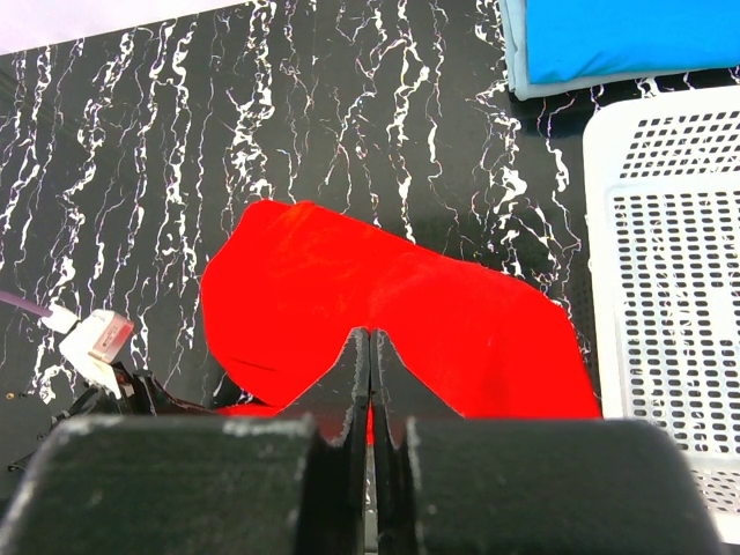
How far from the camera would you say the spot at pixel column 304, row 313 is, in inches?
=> 19.6in
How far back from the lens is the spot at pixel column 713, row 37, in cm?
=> 44.4cm
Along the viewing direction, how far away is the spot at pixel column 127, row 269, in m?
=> 0.603m
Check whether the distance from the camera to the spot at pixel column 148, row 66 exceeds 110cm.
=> no
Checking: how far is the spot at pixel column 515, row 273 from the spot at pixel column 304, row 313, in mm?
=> 232mm
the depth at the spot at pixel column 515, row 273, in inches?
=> 19.2in
